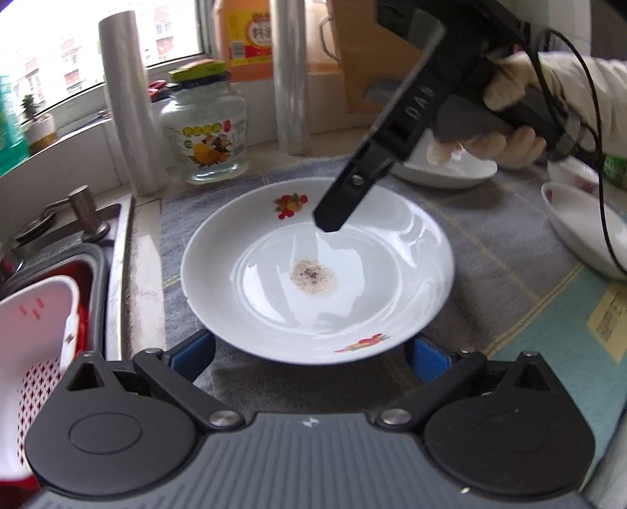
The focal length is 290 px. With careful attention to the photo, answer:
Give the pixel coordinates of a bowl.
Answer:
(580, 231)

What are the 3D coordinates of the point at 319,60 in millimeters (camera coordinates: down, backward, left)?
(-347, -410, -14)

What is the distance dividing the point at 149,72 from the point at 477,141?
0.51 m

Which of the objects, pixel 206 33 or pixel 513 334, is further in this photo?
pixel 206 33

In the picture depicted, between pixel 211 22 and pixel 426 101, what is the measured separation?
1.606 feet

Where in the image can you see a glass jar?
[204, 141]

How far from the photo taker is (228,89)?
11.68 inches

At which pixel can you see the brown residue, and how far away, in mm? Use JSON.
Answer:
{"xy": [314, 276], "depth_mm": 181}

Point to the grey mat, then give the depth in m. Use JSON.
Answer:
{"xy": [490, 243], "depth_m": 0.237}

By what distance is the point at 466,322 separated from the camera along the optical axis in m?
0.17

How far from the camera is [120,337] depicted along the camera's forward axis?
163mm

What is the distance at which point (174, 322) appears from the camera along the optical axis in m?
0.18

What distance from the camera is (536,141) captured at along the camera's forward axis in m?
0.15

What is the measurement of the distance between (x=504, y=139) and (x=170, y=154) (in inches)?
15.33

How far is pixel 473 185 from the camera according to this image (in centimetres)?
29.4

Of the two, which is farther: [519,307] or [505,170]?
[505,170]

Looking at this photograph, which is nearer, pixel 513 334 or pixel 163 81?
pixel 513 334

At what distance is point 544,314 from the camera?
17.2cm

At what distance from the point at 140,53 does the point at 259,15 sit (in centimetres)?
19.0

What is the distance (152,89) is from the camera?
324 millimetres

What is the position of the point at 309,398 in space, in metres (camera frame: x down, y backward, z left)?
(0.070, -0.141, 0.001)
